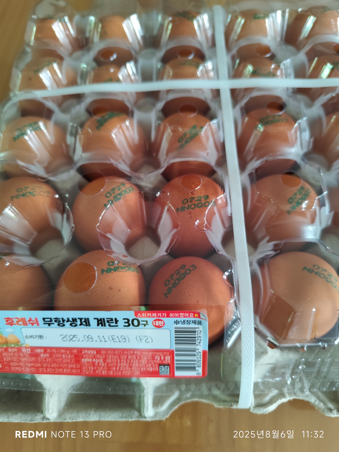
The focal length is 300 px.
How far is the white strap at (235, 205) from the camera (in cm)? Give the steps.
Edges: (223, 10), (248, 406)
Physical size ≈ 26.7 cm
Size in the image = sqrt((248 - 223)^2 + (406 - 10)^2) = 397 px
Depth = focal length * physical size / size in the image = 300 * 26.7 / 397 = 20.2 cm
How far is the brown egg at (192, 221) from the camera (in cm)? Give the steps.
Edges: (192, 173), (192, 255)
Physical size ≈ 4.8 cm
Size in the image = 255 - 173 = 82 px
Depth = focal length * physical size / size in the image = 300 * 4.8 / 82 = 17.6 cm
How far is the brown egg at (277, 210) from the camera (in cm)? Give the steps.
Edges: (245, 215), (315, 215)
Physical size ≈ 4.2 cm
Size in the image = 315 - 245 = 70 px
Depth = focal length * physical size / size in the image = 300 * 4.2 / 70 = 18.0 cm
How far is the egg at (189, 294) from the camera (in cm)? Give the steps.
Edges: (151, 282), (224, 324)
Physical size ≈ 4.5 cm
Size in the image = sqrt((224 - 151)^2 + (324 - 282)^2) = 84 px
Depth = focal length * physical size / size in the image = 300 * 4.5 / 84 = 16.1 cm
